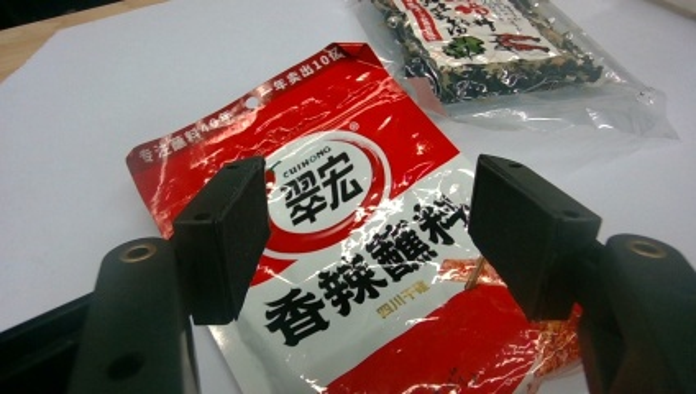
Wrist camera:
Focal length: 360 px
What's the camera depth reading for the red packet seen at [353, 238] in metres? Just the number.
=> 0.177
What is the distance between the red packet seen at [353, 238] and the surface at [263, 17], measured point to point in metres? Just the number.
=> 0.255
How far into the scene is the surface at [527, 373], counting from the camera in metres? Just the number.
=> 0.125
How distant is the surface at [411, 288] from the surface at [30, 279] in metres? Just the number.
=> 0.188
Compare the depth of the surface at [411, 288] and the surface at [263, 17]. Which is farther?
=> surface at [263, 17]
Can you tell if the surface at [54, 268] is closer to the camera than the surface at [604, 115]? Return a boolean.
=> true
